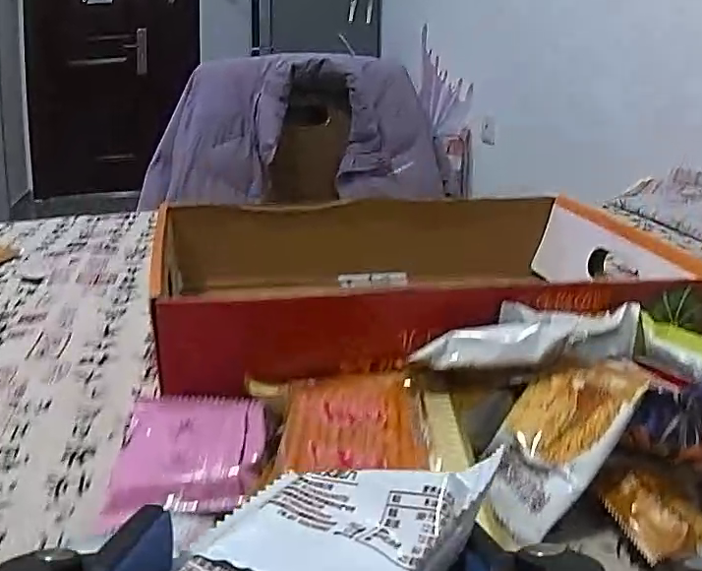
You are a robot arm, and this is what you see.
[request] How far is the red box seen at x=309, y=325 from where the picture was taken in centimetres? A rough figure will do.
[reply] 35 centimeters
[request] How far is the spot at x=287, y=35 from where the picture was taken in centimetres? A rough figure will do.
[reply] 313 centimeters
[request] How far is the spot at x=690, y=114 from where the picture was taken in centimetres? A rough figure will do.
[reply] 127 centimeters
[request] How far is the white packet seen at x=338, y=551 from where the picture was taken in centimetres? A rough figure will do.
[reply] 13 centimeters
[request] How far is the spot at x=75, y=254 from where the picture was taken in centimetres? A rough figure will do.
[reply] 66 centimeters
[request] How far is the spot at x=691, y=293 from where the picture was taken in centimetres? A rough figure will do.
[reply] 39 centimeters
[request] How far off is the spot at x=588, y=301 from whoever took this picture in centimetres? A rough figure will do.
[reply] 38 centimeters
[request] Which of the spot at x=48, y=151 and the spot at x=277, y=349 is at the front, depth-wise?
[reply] the spot at x=277, y=349
